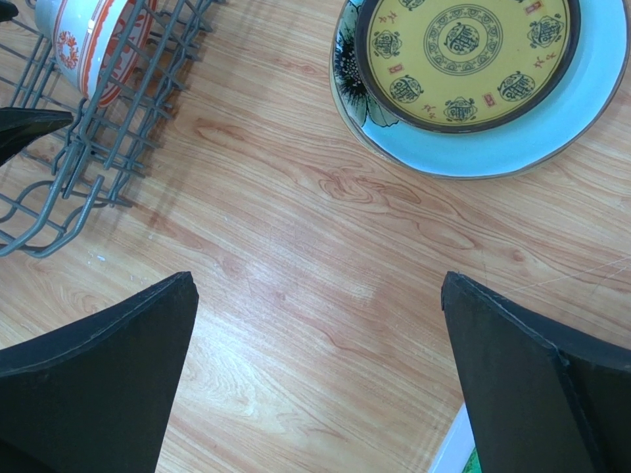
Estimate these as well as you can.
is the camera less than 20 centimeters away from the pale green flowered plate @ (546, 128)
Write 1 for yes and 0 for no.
0
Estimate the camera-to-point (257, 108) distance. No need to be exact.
I'd say 37 centimeters.
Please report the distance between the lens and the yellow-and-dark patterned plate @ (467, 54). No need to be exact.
I'd estimate 31 centimeters.
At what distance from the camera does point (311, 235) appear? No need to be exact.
Roughly 35 centimeters from the viewpoint.
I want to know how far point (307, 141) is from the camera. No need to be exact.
Roughly 35 centimeters.
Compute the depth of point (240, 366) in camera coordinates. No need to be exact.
That's 35 centimeters.
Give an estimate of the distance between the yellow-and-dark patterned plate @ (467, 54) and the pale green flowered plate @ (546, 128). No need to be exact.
My estimate is 8 centimeters.
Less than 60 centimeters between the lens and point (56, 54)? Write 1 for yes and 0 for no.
1
